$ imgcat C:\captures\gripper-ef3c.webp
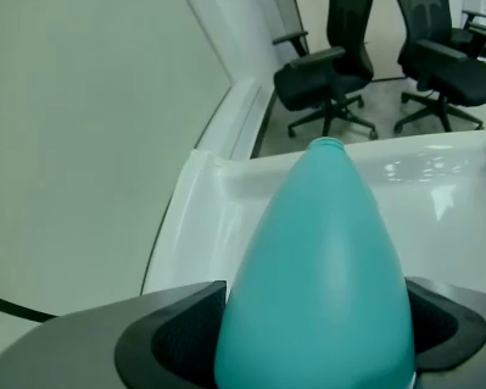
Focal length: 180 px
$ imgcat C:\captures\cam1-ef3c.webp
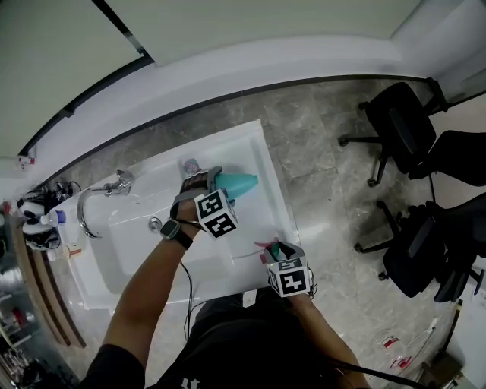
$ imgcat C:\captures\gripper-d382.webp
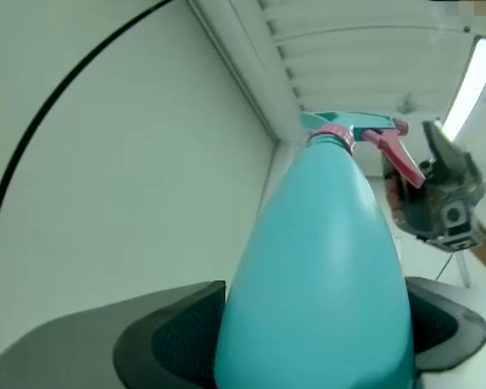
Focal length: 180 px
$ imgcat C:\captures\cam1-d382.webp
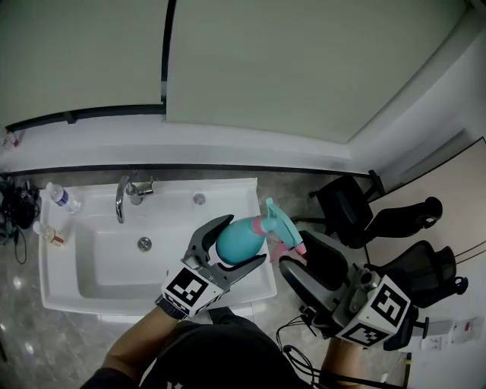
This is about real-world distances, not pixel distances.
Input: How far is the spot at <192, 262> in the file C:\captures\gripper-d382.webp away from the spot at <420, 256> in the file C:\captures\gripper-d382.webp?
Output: 2511 millimetres
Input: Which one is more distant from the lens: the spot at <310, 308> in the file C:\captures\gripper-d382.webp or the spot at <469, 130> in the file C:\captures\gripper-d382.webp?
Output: the spot at <469, 130> in the file C:\captures\gripper-d382.webp
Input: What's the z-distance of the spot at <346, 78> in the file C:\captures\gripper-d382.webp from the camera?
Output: 1381 millimetres
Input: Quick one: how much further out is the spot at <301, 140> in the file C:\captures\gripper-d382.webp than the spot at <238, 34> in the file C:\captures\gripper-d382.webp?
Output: 1083 millimetres
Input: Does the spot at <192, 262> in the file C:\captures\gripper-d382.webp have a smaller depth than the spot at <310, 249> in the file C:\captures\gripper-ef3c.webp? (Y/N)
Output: N
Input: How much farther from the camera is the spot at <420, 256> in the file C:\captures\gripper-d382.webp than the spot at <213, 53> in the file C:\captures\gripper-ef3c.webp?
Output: 270 millimetres
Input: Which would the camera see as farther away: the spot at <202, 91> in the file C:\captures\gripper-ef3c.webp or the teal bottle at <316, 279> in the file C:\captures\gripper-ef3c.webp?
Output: the spot at <202, 91> in the file C:\captures\gripper-ef3c.webp
